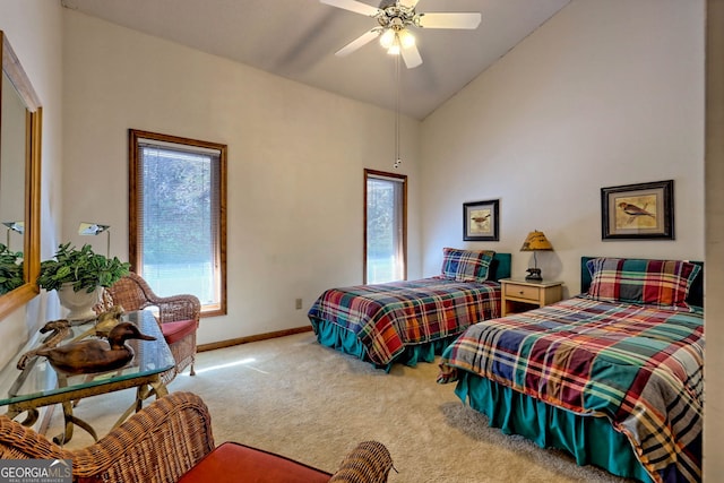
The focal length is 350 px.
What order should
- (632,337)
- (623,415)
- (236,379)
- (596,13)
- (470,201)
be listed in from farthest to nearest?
(470,201) > (596,13) > (236,379) > (632,337) > (623,415)

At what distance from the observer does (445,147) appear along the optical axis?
5172 millimetres

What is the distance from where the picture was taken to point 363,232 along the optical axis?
4.89 meters

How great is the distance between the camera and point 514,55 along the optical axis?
14.2 ft

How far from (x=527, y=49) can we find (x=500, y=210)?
192 cm

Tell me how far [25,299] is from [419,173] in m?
4.80

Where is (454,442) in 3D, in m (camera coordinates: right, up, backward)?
(0.53, -1.16, -2.04)

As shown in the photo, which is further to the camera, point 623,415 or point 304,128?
point 304,128

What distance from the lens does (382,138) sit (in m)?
5.08

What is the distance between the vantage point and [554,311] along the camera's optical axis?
8.91ft

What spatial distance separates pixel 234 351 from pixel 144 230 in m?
1.46

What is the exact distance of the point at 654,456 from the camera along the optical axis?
1494 mm

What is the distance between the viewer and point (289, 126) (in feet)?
13.8

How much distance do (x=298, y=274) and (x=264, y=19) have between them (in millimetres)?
2652

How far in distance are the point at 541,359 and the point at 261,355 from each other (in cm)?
253

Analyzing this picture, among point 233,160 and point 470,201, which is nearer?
point 233,160

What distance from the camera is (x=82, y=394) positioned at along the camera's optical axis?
46.9 inches

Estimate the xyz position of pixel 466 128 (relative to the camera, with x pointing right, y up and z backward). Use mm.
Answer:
(1440, 1557, -4871)

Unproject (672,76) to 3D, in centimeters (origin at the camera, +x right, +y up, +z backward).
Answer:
(277, 148, -316)

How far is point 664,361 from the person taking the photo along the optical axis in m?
1.70

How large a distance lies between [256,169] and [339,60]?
1.55m

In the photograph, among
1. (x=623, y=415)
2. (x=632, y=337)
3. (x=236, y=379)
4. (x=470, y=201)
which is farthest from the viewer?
(x=470, y=201)

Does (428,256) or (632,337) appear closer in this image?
(632,337)
